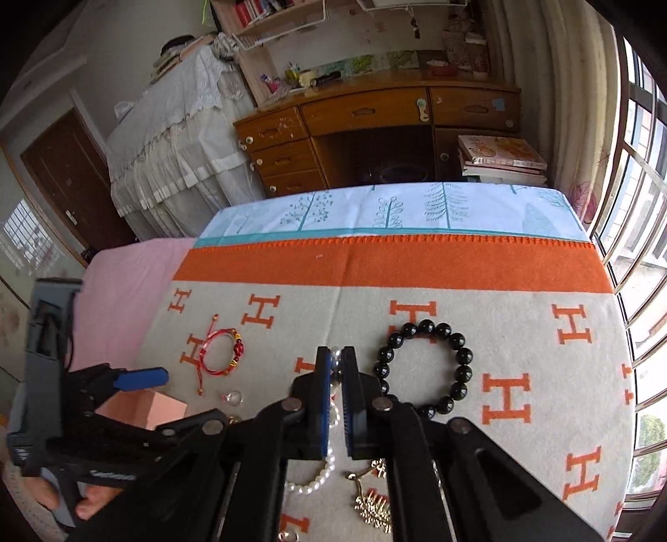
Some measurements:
Looking at point column 283, row 176 and point column 334, row 431, the one further back is point column 283, row 176.
Looking at point column 187, row 262 and point column 323, row 159, the one further back is point column 323, row 159.
Looking at point column 306, row 334 and point column 251, row 294, the one further back is point column 251, row 294.
distance from point column 287, row 157 to point column 251, row 294 is roughly 94.1cm
The depth of point column 287, row 157 is 103.5cm.
